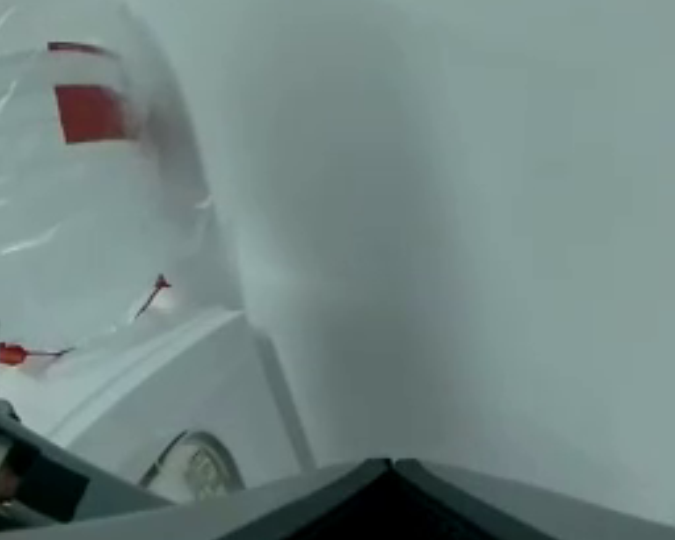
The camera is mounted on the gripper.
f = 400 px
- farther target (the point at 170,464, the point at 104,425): The point at 170,464.
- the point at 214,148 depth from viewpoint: 487 millimeters.
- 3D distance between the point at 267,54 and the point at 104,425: 411 millimeters.
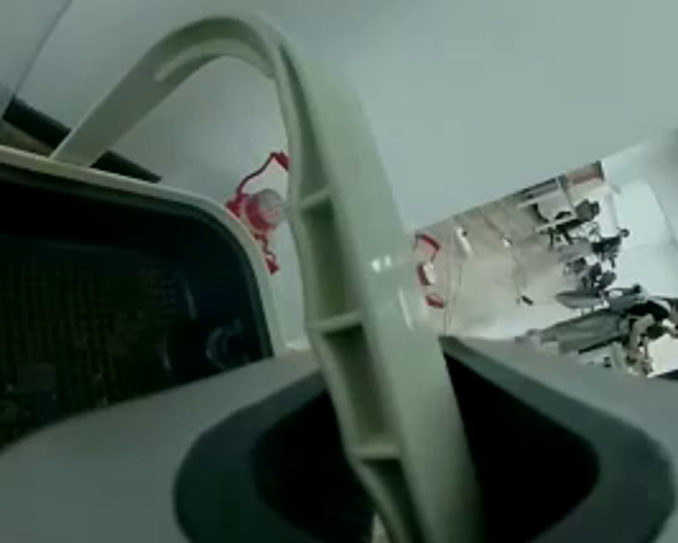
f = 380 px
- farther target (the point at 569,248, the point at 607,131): The point at 569,248.
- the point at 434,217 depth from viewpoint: 1082 millimeters.
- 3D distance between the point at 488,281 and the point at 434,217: 3199 millimeters.
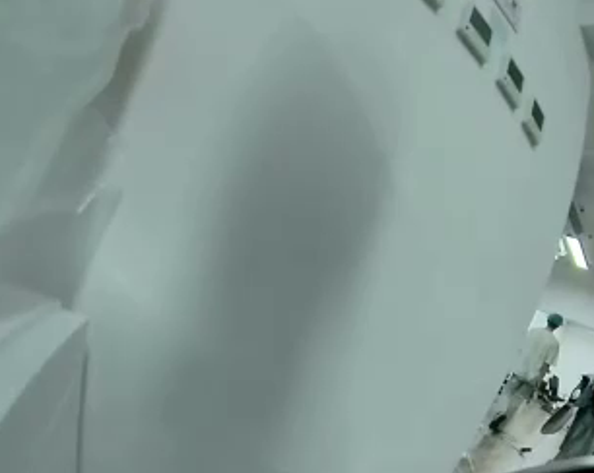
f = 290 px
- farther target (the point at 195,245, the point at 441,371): The point at 441,371.
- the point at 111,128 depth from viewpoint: 261 millimeters.
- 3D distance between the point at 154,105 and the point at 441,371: 632 millimeters.
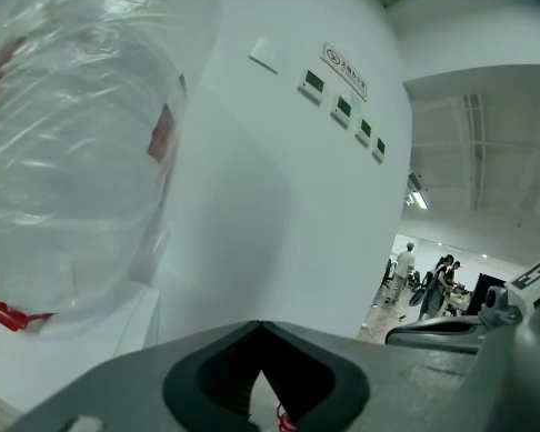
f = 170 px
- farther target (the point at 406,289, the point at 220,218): The point at 406,289.
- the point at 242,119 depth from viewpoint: 360 millimeters.
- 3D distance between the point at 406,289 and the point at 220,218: 5079 millimeters.
